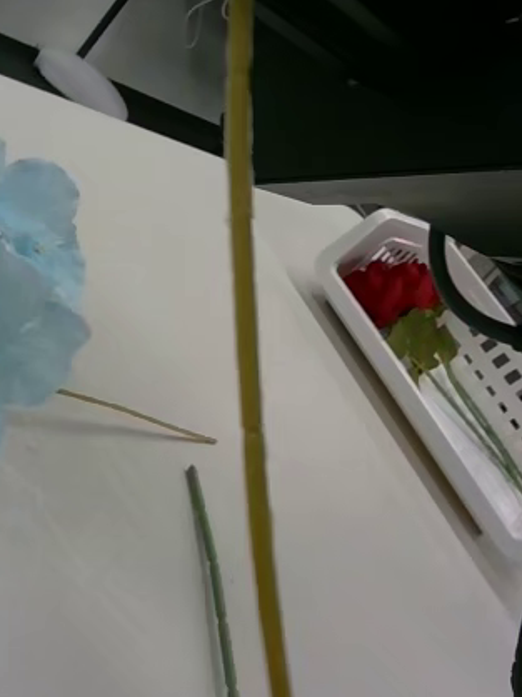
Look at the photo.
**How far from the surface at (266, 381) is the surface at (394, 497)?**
6.2 inches

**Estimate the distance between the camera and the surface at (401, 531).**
22.1 inches

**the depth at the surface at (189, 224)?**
24.5 inches

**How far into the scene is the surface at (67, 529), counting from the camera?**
12.8 inches

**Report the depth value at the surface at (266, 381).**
21.6 inches

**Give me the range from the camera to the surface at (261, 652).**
14.6 inches

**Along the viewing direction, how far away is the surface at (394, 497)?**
23.2 inches

